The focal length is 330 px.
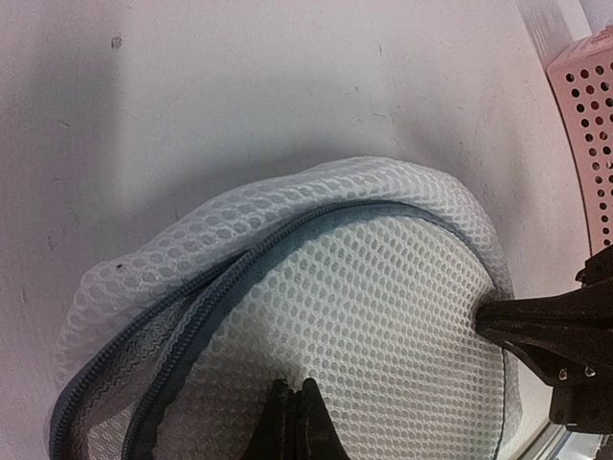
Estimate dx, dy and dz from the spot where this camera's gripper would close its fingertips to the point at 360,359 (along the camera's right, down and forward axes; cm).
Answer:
(2.2, -0.7, 1.1)

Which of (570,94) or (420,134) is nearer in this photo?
(420,134)

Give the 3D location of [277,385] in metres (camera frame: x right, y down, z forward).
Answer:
(-0.006, 0.046, 0.086)

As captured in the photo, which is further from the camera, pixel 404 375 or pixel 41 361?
pixel 404 375

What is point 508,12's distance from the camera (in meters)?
0.20

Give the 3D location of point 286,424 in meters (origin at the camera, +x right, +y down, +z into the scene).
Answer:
(-0.003, 0.049, 0.071)

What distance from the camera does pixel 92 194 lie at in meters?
0.08

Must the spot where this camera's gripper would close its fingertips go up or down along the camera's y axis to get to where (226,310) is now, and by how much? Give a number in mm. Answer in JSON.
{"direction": "up", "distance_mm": 30}

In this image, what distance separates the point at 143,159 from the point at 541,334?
0.548ft

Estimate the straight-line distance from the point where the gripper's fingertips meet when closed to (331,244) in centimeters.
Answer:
4.8

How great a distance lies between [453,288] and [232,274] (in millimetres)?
92

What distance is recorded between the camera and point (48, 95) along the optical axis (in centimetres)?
7.7

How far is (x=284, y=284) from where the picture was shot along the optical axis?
0.09 metres

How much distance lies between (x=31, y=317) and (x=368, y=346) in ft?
0.37

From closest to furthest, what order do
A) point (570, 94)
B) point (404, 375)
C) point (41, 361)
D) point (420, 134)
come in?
point (41, 361), point (404, 375), point (420, 134), point (570, 94)

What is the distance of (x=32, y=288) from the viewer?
0.246 ft

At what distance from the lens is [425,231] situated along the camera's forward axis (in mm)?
115

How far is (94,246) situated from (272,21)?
0.334ft

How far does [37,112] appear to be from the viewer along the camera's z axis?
0.07m

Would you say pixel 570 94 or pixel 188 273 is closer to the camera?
pixel 188 273

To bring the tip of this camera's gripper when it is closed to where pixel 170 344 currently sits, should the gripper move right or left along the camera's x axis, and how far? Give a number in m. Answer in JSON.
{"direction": "left", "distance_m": 0.034}

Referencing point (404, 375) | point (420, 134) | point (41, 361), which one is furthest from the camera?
point (420, 134)

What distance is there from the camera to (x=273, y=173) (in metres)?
0.11

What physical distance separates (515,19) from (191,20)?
27.5cm

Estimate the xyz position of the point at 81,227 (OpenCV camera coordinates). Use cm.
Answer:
(-6.4, 0.1, 8.3)

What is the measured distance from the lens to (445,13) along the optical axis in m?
0.16

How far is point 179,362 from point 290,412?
0.03m
